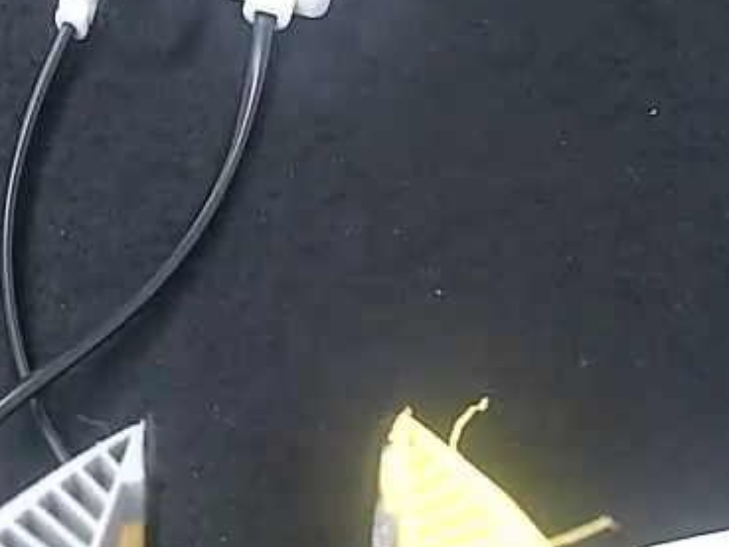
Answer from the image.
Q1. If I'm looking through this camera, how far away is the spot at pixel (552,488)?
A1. Approximately 19.6 cm

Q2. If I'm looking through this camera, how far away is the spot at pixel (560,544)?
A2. Approximately 19.0 cm

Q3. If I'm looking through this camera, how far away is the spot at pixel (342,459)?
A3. Approximately 18.9 cm

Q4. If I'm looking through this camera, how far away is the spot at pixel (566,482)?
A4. Approximately 19.7 cm

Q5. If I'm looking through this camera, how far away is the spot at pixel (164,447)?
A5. Approximately 18.3 cm

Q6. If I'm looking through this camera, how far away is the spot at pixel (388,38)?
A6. Approximately 24.7 cm

